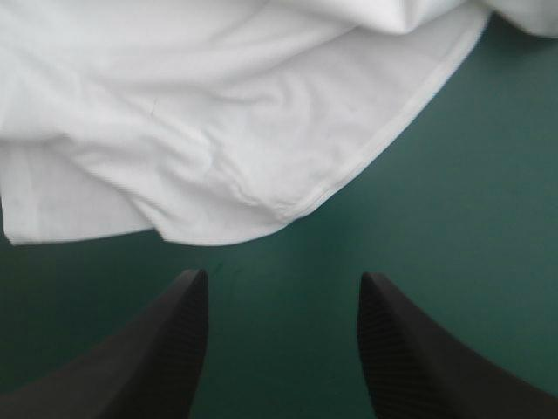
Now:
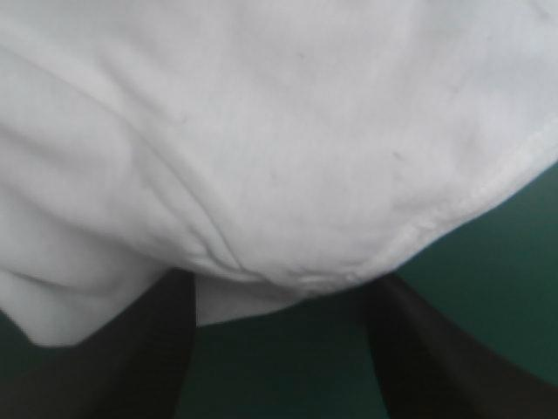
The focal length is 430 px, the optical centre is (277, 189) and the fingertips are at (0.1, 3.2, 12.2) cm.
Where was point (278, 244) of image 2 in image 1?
[266, 188]
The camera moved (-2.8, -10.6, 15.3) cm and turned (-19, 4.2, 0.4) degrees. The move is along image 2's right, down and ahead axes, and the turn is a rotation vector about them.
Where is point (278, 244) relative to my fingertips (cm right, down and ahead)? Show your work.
Same point in image 1: (266, 188)
Lens distortion: small
Corrected for the turn = (266, 188) rotated by (19, -4.2, -0.4) degrees = (232, 40)
Disparity in y = 40 - 244 = -204 px
Pixels from centre = 40 - 189 = -149 px
Depth = (focal length * move down - pixels from centre * move ahead) / disparity = (430 * (-10.6) - (-149) * 15.3) / (-204) = (-4558 - (-2279.7)) / (-204) = -2278.3 / (-204) = 11.2 cm
Right of the camera = (x - centre x) * depth / focal length = (278 - 277) * 11.2 / 430 = 0.0 cm
Down from the camera = (y - centre y) * depth / focal length = (244 - 189) * 11.2 / 430 = 1.4 cm
Offset = (right, down, depth) - fingertips = (0.0, 1.4, 11.2) - (0.1, 3.2, 12.2) = (-0.1, -1.8, -1.0) cm
Between the fingers? no
